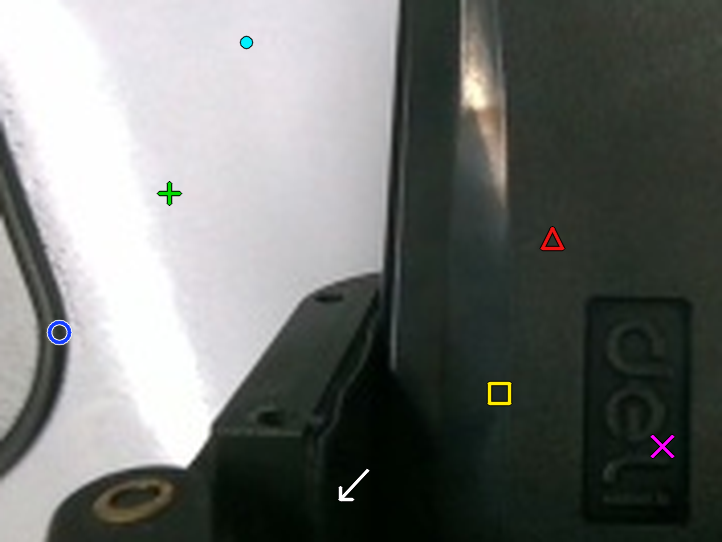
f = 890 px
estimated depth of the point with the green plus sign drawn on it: 123 mm
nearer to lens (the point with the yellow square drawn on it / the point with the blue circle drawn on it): the point with the yellow square drawn on it
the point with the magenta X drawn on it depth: 69 mm
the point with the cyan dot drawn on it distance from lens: 124 mm
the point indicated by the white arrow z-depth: 66 mm
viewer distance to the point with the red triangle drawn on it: 73 mm
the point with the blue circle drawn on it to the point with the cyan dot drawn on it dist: 45 mm
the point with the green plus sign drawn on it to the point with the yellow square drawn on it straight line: 66 mm
